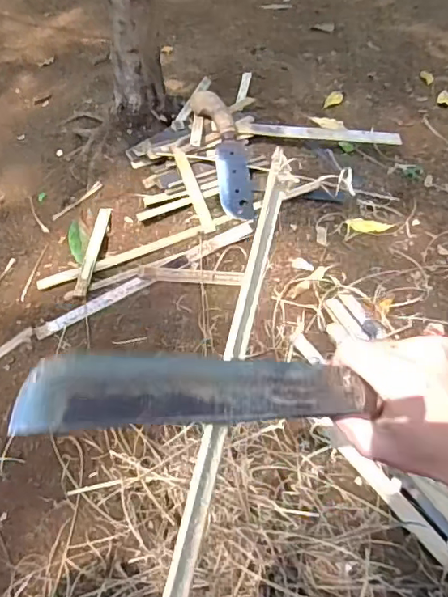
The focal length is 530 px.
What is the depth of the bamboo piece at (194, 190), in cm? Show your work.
Edge pixels: (175, 146), (210, 232)
Actual size ≈ 20.6 cm
Size in pixels = √((210 − 175)² + (232 − 146)²) = 93 px
Depth = focal length × actual size / size in pixels = 530 × 20.6 / 93 = 117.4 cm
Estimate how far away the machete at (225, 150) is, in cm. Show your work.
Edge pixels: (206, 90), (247, 221)
Actual size ≈ 32.0 cm
Size in pixels = √((247 − 206)² + (221 − 90)²) = 137 px
Depth = focal length × actual size / size in pixels = 530 × 32.0 / 137 = 123.8 cm
